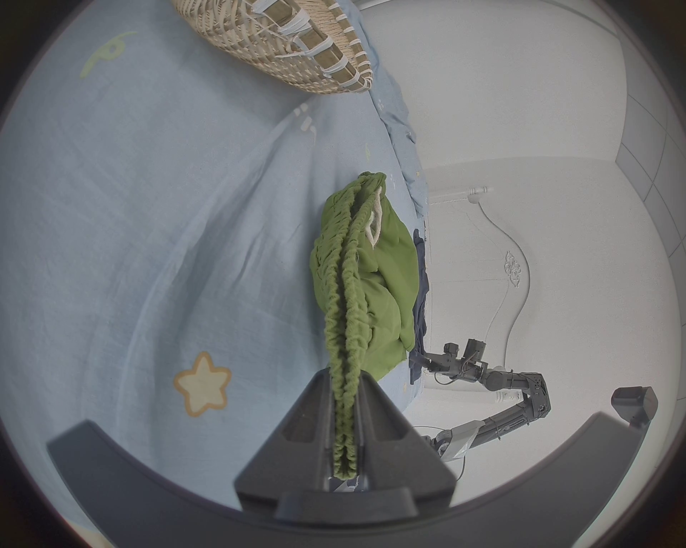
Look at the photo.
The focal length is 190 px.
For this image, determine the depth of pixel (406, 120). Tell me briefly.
0.622 metres, roughly.
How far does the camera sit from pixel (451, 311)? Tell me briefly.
Its depth is about 0.949 metres.
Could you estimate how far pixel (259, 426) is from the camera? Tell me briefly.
The camera is 0.105 metres from pixel (259, 426).
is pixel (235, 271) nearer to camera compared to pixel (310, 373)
Yes.
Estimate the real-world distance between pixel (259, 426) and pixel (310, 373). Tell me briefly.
I'd say 0.068 metres.
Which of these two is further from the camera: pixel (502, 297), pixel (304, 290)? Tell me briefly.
It's pixel (502, 297).
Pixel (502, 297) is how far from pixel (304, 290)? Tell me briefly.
About 1.139 metres apart.
